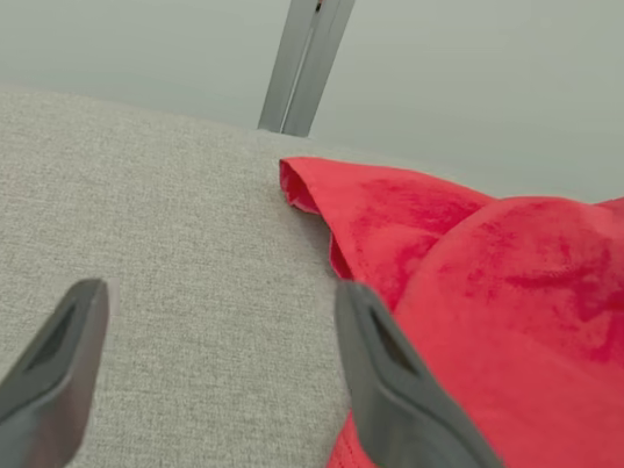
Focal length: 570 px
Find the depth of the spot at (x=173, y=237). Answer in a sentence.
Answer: The spot at (x=173, y=237) has a depth from the camera of 0.292 metres.
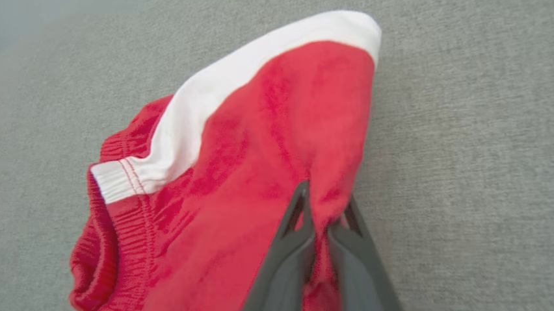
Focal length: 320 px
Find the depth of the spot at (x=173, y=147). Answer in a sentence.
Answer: The spot at (x=173, y=147) has a depth from the camera of 0.165 metres.
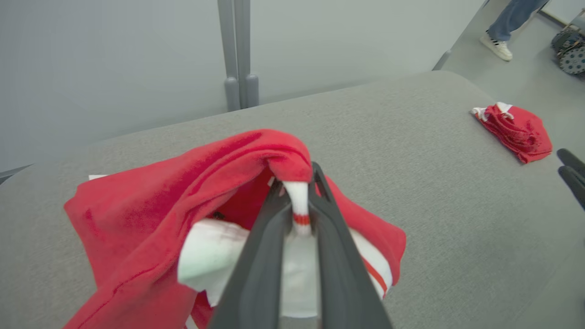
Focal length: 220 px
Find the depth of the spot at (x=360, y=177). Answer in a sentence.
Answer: The spot at (x=360, y=177) has a depth from the camera of 0.363 metres.
